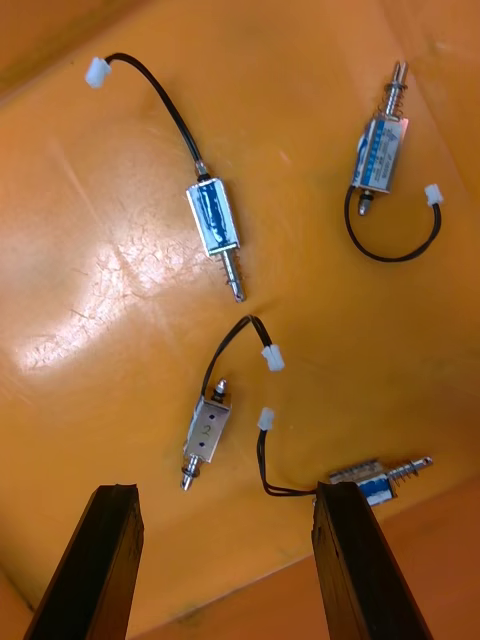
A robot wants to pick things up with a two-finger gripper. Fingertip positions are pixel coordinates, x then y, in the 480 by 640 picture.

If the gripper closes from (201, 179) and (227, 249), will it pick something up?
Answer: No

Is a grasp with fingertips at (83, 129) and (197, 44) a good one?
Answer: No

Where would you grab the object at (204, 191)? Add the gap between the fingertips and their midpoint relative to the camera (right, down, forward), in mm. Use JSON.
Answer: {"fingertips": [[162, 205], [241, 162]], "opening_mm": 39, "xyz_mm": [-13, -55, 172]}

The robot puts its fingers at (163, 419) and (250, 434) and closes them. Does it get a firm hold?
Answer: Yes

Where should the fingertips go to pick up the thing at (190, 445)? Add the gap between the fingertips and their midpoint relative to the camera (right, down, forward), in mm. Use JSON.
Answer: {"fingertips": [[166, 421], [238, 444]], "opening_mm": 38, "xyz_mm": [-14, 61, 194]}

